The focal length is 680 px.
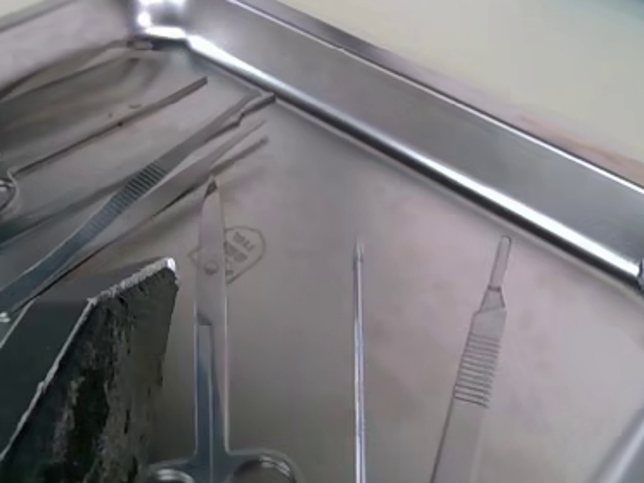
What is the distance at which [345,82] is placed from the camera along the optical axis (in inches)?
10.30

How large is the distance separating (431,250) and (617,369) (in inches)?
2.68

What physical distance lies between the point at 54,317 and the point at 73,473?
0.63 inches

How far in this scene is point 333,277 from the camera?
0.217 meters

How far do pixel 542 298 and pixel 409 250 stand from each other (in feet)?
0.149

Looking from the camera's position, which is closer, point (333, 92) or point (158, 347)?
point (158, 347)

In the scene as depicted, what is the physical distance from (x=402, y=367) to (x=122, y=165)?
13.3 centimetres

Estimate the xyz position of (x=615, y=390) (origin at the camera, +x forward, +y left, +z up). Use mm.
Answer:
(189, -83, -42)

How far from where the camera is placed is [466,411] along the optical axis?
18.2 cm

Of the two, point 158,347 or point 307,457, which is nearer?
point 158,347

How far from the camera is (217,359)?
192mm

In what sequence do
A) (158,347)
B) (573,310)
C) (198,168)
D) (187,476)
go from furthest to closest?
1. (198,168)
2. (573,310)
3. (187,476)
4. (158,347)

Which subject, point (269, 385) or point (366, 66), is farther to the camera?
point (366, 66)

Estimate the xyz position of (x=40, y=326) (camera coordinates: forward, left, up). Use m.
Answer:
(0.071, 0.029, -0.009)

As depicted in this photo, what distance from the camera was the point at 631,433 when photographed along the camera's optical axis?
0.587ft

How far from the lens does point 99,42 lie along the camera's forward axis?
297 mm

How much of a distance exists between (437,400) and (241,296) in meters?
0.067

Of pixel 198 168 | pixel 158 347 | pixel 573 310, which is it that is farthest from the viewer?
pixel 198 168

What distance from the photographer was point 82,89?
292 millimetres

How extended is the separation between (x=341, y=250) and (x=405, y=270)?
0.022 meters

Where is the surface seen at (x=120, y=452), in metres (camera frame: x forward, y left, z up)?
(0.079, 0.023, -0.024)

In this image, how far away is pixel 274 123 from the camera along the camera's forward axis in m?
0.272

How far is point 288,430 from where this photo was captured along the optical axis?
17.7cm
